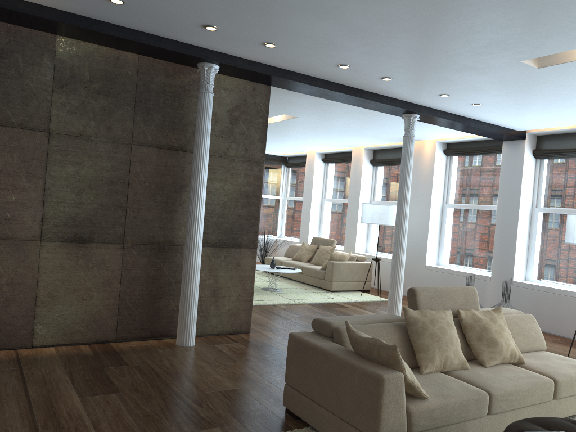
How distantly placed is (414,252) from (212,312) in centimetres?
519

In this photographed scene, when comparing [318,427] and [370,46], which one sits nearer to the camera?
[318,427]

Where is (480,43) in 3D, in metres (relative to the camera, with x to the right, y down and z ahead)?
(1.61, -1.44, 4.16)

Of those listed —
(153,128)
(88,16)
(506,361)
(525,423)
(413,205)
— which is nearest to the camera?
(525,423)

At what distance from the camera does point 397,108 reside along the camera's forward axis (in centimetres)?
640

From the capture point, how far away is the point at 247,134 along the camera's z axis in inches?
224

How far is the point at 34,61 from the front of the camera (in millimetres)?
4499

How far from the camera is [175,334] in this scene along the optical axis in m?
5.36

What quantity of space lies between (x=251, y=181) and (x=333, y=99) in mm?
1501

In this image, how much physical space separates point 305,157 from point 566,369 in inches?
395

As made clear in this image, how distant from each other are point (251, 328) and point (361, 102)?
3113 millimetres

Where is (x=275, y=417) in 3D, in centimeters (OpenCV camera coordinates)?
(-9, 143, 354)

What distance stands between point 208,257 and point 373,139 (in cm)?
527

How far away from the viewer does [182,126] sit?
527 centimetres

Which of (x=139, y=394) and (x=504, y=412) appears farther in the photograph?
(x=139, y=394)

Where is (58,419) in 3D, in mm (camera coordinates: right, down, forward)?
(-1488, 1317, 3231)

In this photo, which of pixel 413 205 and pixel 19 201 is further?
pixel 413 205

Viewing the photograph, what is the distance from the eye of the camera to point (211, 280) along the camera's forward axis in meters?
5.54

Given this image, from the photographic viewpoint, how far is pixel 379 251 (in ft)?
35.7

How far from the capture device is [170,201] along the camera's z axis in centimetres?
524

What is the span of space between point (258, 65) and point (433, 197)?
5268mm

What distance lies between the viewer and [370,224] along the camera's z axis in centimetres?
1118

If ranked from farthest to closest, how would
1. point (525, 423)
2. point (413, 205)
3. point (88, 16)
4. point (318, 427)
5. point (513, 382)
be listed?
point (413, 205)
point (88, 16)
point (513, 382)
point (318, 427)
point (525, 423)
